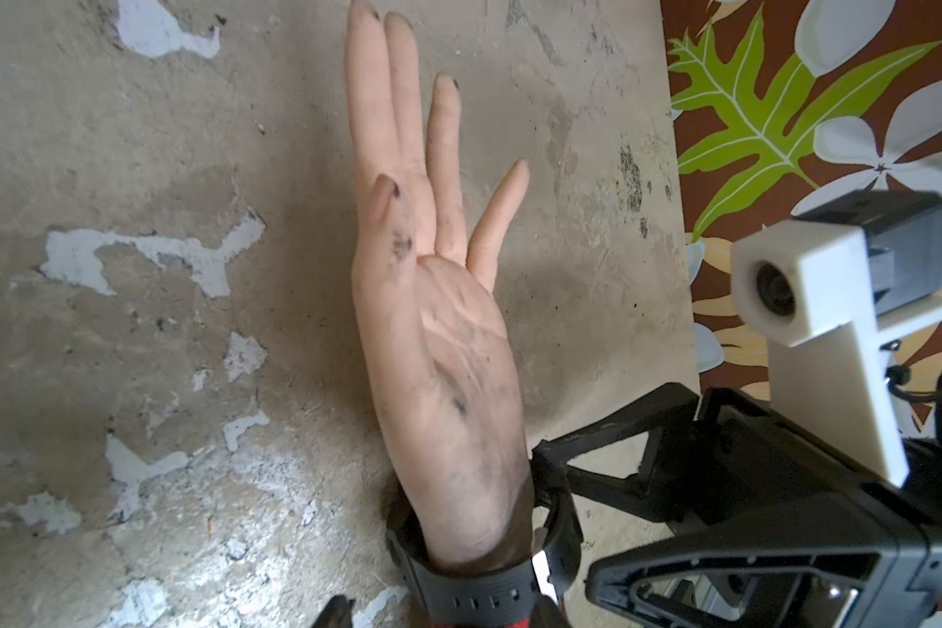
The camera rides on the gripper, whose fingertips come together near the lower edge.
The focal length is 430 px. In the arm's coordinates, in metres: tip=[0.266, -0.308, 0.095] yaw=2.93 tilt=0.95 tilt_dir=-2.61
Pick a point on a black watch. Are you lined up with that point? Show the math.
Black watch: at (486, 601)
Going straight down, the gripper lands at: (276, 548)
Gap right in the image ≈ 0.050 m
Gap up in the image ≈ -0.016 m
Image right, in the arm's axes = (cos(yaw), sin(yaw)) = (cos(2.93), sin(2.93)) = (-0.978, 0.210)
Image up, in the arm's axes = (-sin(yaw), cos(yaw)) = (-0.210, -0.978)
Move = gap right · image right + gap up · image up = 0.050 · (-0.978, 0.210) + (-0.016) · (-0.210, -0.978) = (-0.046, 0.026) m
Target = tip + move = (0.266, -0.308) + (-0.046, 0.026) = (0.220, -0.282) m
Distance to move = √((-0.046)² + 0.026²) = 0.053 m
Lined up (within 0.02 m)? 0.053 ≥ 0.02, so no
